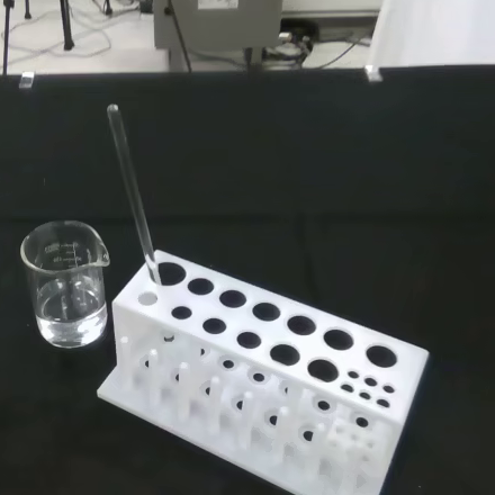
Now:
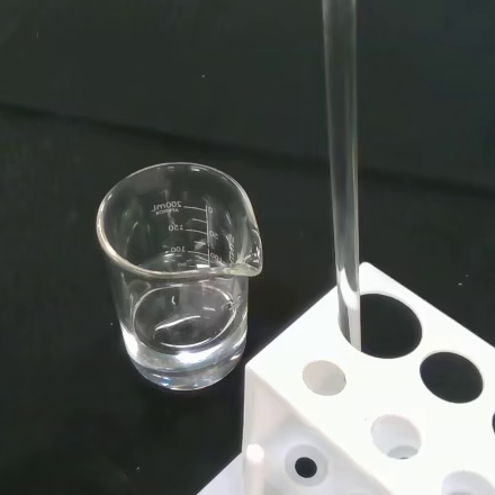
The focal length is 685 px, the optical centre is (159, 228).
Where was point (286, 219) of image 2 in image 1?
[114, 252]
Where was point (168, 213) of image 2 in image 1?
[53, 251]
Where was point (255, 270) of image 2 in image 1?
[106, 263]
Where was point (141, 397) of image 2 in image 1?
[55, 357]
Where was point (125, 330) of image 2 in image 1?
[40, 319]
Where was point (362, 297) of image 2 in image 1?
[158, 264]
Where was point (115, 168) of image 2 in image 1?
[3, 243]
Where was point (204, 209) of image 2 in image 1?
[72, 245]
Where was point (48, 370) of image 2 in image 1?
out of view
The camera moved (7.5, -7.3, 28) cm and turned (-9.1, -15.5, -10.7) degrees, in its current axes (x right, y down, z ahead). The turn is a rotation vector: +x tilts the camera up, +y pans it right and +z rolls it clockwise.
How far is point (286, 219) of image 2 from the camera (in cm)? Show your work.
Same point in image 1: (114, 252)
Lens distortion: small
With the camera's turn undone = (114, 252) rotated by (9.1, 15.5, 10.7) degrees = (308, 151)
Disparity in y = 151 - 219 = -68 px
Pixels from centre = 151 - 228 = -77 px
Depth = (focal length * move down - pixels from centre * move ahead) / disparity = (685 * (-7.3) - (-77) * 28) / (-68) = (-5000.5 - (-2156)) / (-68) = -2844.5 / (-68) = 41.8 cm
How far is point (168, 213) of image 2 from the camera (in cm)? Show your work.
Same point in image 1: (53, 251)
Lens distortion: small
With the camera's turn undone = (53, 251) rotated by (9.1, 15.5, 10.7) degrees = (247, 139)
Disparity in x = 247 - 168 = 79 px
Pixels from centre = 247 - 159 = 88 px
Depth = (focal length * move right - pixels from centre * move ahead) / disparity = (685 * 7.5 - 88 * 28) / 79 = (5137.5 - 2464) / 79 = 2673.5 / 79 = 33.8 cm
